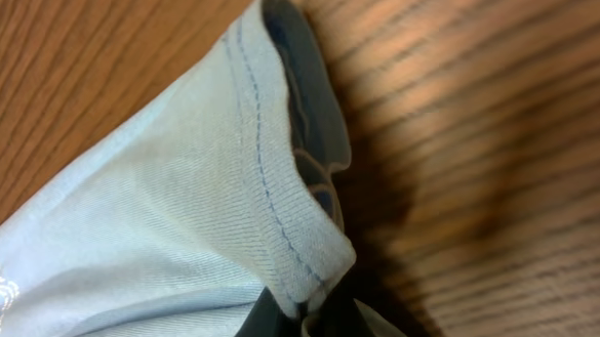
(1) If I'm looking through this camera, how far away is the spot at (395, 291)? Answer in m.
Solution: 0.112 meters
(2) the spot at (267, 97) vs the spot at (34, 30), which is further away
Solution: the spot at (34, 30)
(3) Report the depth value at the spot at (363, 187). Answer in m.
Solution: 0.108 meters
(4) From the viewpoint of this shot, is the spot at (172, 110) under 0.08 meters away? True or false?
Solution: false
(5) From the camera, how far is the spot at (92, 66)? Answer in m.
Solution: 0.149 meters
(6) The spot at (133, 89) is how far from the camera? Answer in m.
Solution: 0.142 meters
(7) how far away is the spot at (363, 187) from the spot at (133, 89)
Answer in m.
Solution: 0.105 meters
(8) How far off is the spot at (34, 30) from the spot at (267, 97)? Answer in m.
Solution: 0.145 meters
